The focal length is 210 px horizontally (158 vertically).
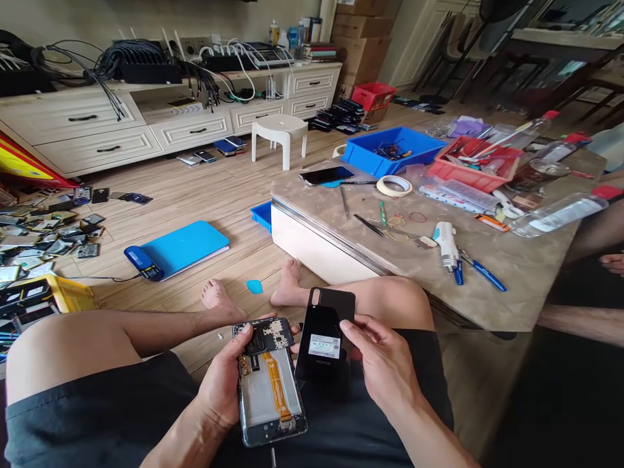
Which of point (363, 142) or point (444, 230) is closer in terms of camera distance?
point (444, 230)

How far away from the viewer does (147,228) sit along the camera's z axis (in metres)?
0.91

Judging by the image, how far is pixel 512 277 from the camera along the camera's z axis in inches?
20.22

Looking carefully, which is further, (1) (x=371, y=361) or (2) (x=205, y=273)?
(2) (x=205, y=273)

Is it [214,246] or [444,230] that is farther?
[214,246]

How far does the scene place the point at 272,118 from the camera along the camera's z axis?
1.19 meters

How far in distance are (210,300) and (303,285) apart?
0.34 metres

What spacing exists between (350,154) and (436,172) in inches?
10.82

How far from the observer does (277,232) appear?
0.79 metres

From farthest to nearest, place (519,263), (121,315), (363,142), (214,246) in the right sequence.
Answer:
(214,246) → (363,142) → (519,263) → (121,315)

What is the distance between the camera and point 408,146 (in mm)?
839

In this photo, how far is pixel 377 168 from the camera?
26.78 inches

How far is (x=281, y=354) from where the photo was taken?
0.968 ft

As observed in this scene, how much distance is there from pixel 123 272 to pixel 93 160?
2.747 ft

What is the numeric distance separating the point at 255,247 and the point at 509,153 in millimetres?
990

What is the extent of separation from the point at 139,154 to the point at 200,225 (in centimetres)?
72.9

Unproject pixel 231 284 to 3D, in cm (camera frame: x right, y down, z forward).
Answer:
(-31.4, 25.9, 78.6)

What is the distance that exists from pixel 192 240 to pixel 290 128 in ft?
3.15

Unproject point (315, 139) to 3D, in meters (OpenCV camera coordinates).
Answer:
(0.018, -0.993, 1.708)

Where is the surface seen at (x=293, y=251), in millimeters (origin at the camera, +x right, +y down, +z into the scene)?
(-76, 91, 822)

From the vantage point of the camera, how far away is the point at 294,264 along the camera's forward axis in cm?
83.4

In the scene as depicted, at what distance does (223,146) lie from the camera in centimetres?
135.7

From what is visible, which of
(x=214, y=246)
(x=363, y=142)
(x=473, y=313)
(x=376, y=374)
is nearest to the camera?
(x=376, y=374)
